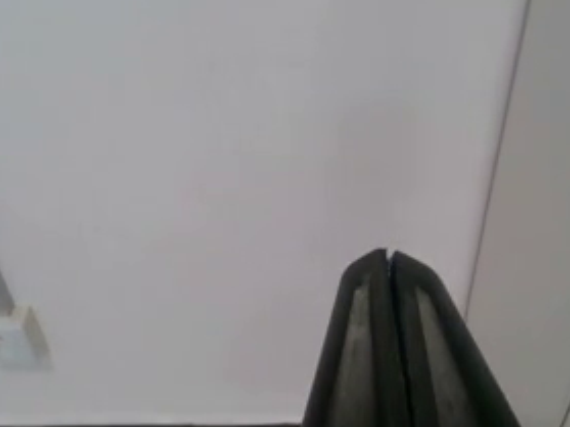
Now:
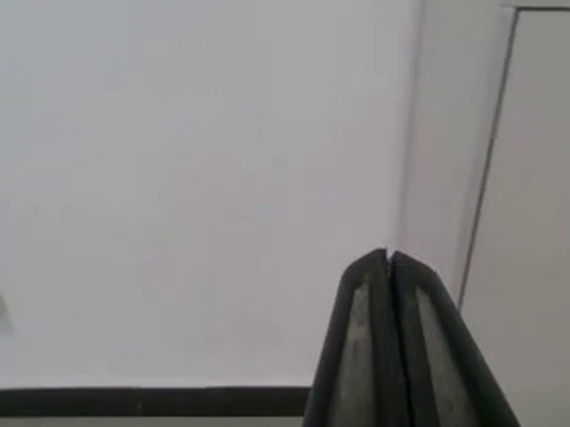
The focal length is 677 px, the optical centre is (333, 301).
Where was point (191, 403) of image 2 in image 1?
out of view
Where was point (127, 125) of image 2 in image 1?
[188, 160]
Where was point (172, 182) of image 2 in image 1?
[233, 219]
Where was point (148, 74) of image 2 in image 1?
[213, 106]
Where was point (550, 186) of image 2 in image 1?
out of view
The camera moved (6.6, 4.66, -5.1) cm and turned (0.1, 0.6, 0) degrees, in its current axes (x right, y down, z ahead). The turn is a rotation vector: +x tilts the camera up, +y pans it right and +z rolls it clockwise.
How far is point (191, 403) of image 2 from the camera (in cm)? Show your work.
Same point in image 1: out of view, so can't triangulate
Estimated depth ≈ 98.9 cm
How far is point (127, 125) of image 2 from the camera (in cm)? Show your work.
Same point in image 1: (188, 160)
Lens distortion: small
Without the rotation = (188, 160) rotated by (-0.1, -0.6, 0) degrees = (181, 161)
Shift in x = 181 - 127 = 54 px
Pixels from centre = 181 - 333 = -152 px
Depth = (focal length · move right - pixels from centre · move ahead) / shift = (677 · 6.6 - (-152) · (-5.1)) / 54 = (4468.2 - 775.2) / 54 = 3693 / 54 = 68.4 cm
